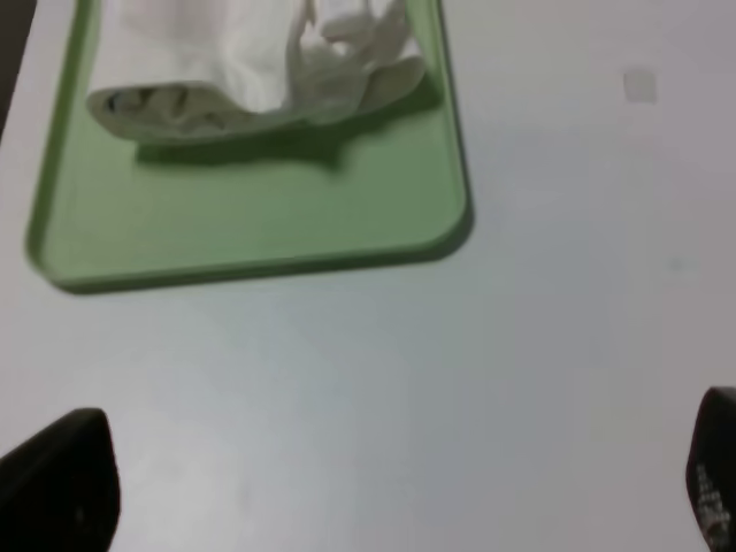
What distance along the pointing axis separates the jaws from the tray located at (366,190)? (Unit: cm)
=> 31.2
